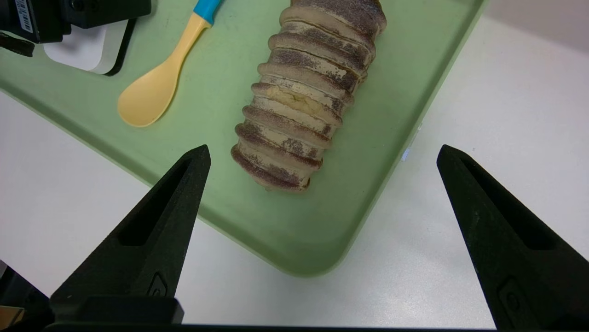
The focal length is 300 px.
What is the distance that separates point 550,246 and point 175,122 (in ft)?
0.801

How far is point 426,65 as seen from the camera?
0.691 ft

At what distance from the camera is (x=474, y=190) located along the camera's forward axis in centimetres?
8.9

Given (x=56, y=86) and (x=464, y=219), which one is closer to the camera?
(x=464, y=219)

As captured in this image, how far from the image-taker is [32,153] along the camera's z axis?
0.273 m

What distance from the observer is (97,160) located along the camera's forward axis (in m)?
0.260

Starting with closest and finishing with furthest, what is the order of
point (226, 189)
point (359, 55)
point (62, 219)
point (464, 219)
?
point (464, 219)
point (359, 55)
point (226, 189)
point (62, 219)

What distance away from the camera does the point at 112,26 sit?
0.766 ft

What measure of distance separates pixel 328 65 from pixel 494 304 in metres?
0.149

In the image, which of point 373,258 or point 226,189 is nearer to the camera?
point 373,258

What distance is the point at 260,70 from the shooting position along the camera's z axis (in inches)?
7.81

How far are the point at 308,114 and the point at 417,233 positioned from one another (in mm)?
113

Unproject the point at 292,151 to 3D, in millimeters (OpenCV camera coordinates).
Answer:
(-3, -11, 188)

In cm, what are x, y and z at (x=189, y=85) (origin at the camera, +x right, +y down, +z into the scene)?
(-8.8, -6.8, 24.5)

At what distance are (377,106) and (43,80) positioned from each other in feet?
0.984

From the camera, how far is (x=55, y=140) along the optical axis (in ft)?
0.883

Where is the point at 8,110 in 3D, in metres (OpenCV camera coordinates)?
(-0.273, -0.055, 0.280)

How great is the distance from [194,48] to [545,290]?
260 mm

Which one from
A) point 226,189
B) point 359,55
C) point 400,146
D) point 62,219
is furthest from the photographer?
point 62,219

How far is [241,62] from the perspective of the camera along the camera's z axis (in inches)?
9.33

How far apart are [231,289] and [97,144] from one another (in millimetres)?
170

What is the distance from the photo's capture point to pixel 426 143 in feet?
0.691

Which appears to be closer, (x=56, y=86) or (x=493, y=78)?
(x=493, y=78)
